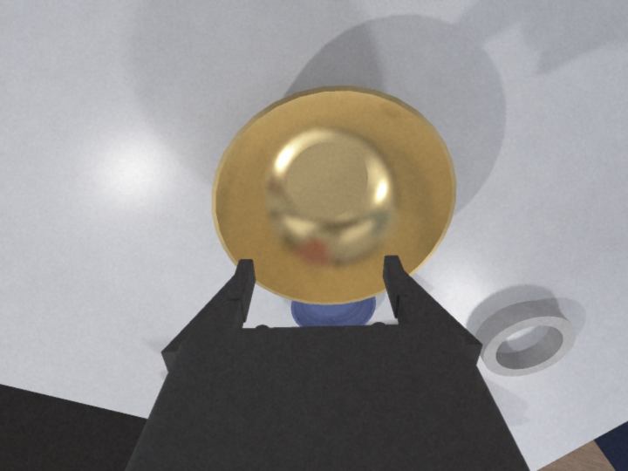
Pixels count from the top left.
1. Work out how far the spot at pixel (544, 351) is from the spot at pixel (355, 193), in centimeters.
32
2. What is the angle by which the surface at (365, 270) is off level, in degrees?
66
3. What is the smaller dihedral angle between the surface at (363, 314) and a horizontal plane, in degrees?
48
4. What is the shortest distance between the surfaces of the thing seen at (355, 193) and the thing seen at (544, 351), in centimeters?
18
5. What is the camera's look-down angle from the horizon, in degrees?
57
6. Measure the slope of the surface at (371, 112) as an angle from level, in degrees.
55
